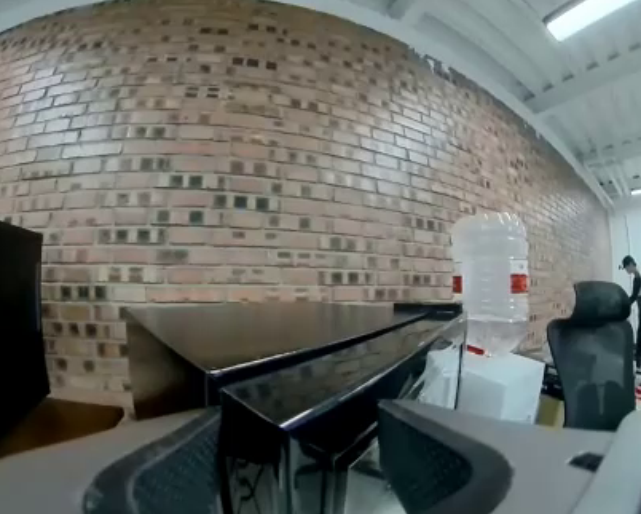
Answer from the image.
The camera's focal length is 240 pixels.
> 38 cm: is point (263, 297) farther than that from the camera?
yes
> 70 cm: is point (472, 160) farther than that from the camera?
yes
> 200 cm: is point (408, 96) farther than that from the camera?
no
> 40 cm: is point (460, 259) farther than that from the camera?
yes
